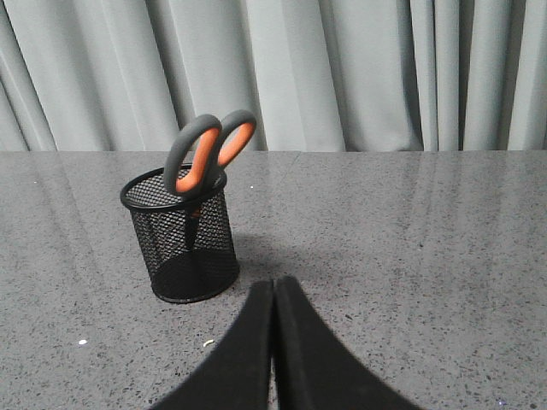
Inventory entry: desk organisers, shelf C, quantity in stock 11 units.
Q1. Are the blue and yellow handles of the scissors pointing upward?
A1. The handles do point upward, but they are grey and orange, not blue and yellow.

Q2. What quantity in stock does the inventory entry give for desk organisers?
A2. 11 units

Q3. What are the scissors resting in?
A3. A black mesh cup

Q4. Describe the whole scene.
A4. A black mesh cup holding a pair of scissors with grey and orange handles stands on a speckled grey surface. Pale curtains hang behind it, and a dark pointed shape reaches in from the bottom edge. The rest of the surface is mostly clear.

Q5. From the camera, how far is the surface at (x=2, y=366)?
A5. 0.318 m

